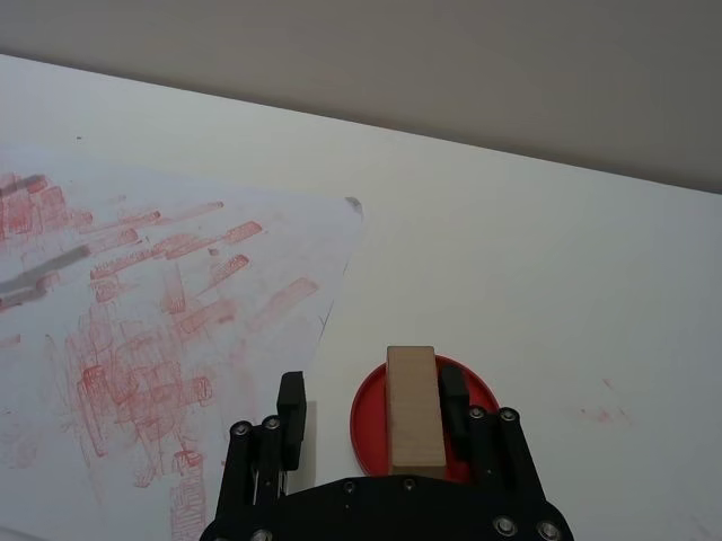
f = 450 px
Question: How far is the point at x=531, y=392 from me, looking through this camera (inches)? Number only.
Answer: 8

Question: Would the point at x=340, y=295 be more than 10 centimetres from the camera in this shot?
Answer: yes

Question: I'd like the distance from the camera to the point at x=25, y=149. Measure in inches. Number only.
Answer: 12

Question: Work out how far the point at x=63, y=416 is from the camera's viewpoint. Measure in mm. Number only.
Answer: 201

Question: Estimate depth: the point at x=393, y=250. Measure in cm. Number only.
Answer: 25

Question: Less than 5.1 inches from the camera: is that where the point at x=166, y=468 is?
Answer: no

